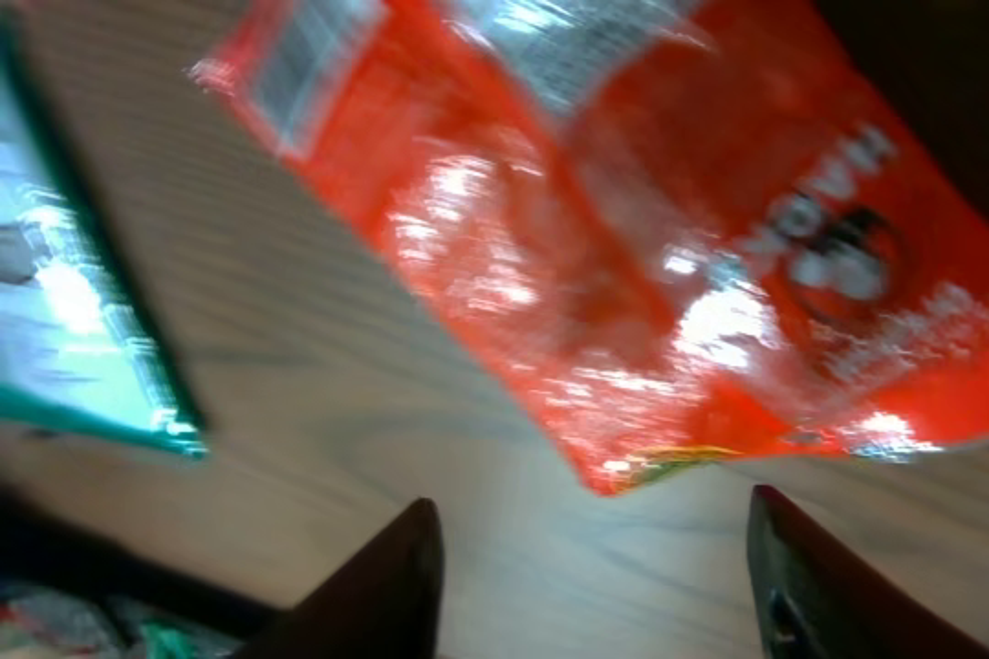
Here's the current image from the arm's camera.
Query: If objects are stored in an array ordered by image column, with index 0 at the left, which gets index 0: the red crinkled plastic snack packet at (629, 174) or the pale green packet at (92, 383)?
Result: the pale green packet
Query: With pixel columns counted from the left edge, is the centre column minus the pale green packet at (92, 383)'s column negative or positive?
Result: positive
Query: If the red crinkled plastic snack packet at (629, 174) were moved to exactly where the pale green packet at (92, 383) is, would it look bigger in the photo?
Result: no
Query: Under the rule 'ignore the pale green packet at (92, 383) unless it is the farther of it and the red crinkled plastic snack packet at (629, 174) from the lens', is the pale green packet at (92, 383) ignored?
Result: no
